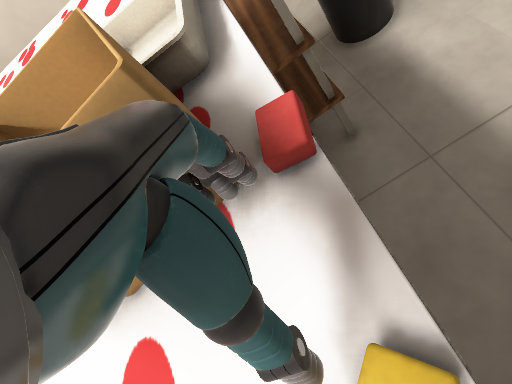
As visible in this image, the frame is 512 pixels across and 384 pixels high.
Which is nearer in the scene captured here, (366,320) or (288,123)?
(366,320)

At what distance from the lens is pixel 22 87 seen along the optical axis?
1.003 feet

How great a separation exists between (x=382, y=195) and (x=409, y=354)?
0.919 metres

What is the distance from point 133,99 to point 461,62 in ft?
3.932

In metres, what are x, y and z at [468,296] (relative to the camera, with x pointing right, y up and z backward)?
(0.494, -0.243, -0.789)

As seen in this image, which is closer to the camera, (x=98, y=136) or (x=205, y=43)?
(x=98, y=136)

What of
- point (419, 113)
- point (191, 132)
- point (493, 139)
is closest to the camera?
point (191, 132)

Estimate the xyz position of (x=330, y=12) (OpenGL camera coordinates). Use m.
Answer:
(0.284, 0.685, -1.294)

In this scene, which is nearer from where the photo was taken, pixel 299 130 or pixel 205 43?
pixel 299 130

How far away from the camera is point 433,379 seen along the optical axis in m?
0.130

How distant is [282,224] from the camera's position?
222 millimetres

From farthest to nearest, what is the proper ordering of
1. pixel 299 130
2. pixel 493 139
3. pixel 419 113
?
pixel 419 113 → pixel 493 139 → pixel 299 130

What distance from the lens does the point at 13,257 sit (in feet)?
0.174

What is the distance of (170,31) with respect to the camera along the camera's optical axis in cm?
45.9

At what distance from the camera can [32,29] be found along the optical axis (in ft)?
7.311

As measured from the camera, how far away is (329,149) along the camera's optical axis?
1.201m

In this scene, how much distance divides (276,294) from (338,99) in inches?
36.21

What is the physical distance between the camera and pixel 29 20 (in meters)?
2.189

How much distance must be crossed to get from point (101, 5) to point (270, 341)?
862 mm

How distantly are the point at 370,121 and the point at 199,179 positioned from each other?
1065 mm

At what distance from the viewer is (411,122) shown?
107.4 centimetres

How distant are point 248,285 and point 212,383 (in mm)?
126

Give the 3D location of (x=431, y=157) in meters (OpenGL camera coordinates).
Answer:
(0.511, 0.100, -0.987)
